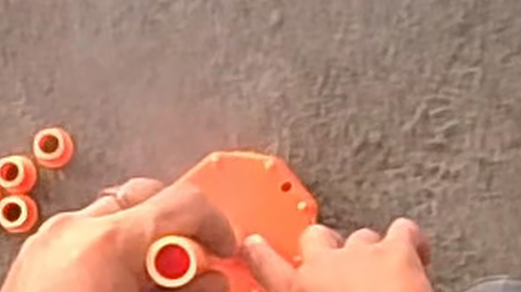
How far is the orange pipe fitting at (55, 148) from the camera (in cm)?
72.0
